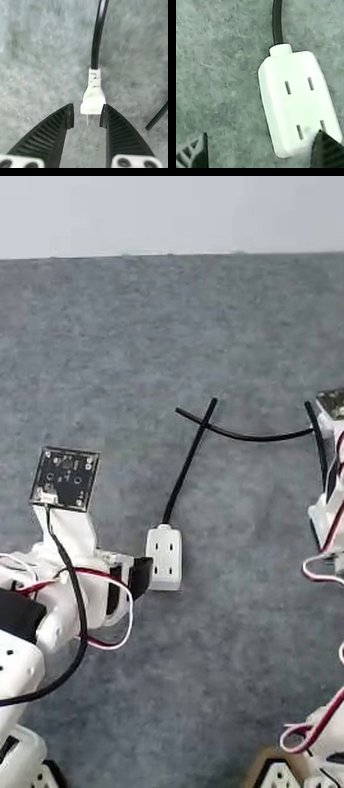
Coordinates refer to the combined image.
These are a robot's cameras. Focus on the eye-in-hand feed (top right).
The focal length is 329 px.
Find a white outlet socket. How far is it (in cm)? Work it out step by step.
Location: (298, 100)
Endpoints: (280, 45), (309, 147)
Apparent span = sqrt((309 - 280)^2 + (147 - 45)^2) = 106 px
True span: about 5.4 cm
Distance = focal length * true span / apparent span = 329 * 5.4 / 106 = 16.8 cm
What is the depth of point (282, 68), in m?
0.163
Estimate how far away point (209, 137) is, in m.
0.168
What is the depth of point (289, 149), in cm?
15.2
